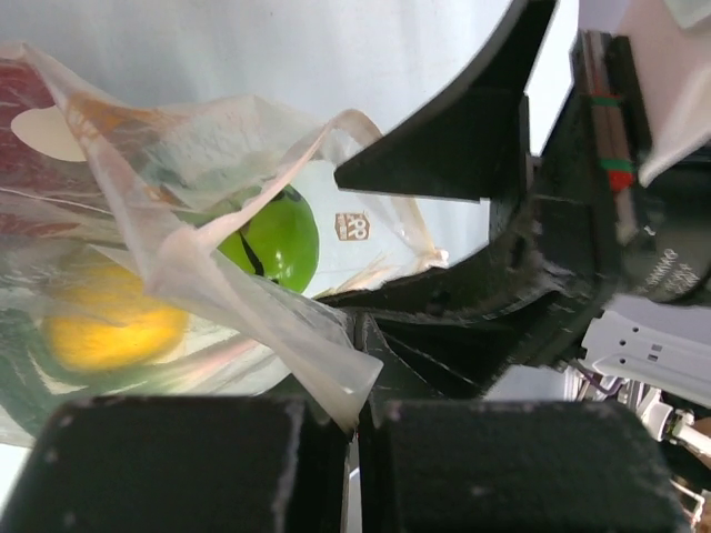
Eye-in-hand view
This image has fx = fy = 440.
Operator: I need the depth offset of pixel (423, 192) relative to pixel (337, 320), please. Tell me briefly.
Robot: Roughly 3.2 inches.
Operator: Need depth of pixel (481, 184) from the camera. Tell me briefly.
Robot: Roughly 8.2 inches from the viewpoint.
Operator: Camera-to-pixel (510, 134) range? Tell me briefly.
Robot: Estimated at 7.3 inches.
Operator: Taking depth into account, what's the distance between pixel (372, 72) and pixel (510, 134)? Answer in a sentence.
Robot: They're about 8.8 inches apart.
